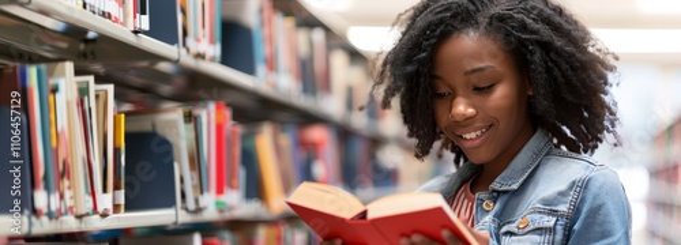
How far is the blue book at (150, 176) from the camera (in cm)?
202.5
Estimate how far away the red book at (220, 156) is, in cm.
233.6
